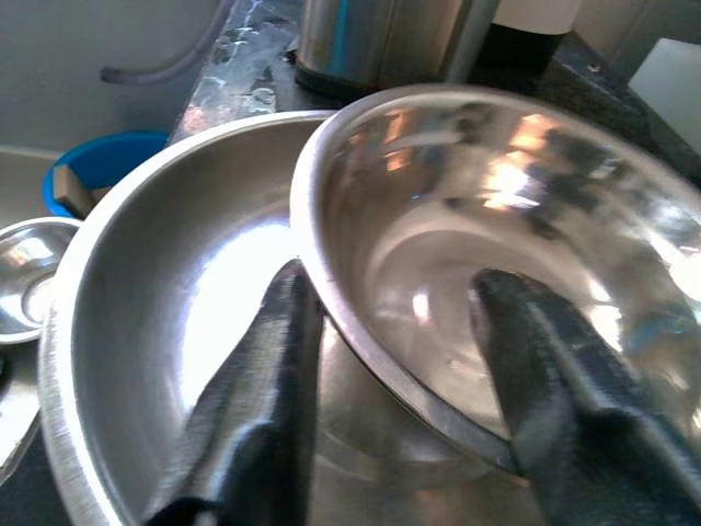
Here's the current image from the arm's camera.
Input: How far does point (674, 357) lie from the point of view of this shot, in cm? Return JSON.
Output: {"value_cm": 13.0}
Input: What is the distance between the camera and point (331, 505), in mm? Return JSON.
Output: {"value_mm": 109}
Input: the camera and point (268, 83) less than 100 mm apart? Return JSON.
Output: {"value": false}
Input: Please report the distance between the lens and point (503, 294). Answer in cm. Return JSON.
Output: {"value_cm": 8.7}
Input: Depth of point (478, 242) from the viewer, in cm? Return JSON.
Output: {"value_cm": 16.2}
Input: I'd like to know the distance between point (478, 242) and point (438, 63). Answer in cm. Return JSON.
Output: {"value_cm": 13.6}
